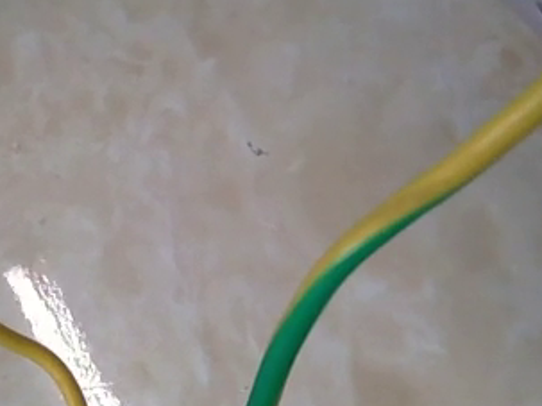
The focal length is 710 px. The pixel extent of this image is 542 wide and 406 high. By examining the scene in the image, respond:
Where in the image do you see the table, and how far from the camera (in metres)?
(161, 15), 0.306 metres

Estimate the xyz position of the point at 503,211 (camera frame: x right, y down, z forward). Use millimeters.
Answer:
(85, 4, 267)

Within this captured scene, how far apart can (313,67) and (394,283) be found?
93 millimetres

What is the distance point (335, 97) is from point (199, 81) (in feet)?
0.19

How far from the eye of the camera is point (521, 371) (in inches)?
10.01

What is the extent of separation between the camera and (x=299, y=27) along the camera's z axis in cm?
29.5

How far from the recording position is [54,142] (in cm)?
30.0

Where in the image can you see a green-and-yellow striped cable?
[431, 201]

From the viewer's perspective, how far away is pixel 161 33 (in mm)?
304

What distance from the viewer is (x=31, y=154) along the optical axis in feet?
0.99

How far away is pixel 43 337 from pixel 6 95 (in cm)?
11.1

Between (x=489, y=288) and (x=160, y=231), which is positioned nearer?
(x=489, y=288)

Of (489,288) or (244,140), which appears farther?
(244,140)

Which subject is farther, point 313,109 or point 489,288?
point 313,109

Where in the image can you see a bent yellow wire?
(9,335)

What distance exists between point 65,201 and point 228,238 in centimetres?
7.3

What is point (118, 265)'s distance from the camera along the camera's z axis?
28.4 cm

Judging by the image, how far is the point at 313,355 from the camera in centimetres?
26.5

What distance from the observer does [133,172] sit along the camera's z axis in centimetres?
29.2

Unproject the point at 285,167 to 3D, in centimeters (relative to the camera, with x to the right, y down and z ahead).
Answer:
(0.5, -1.4, 28.3)
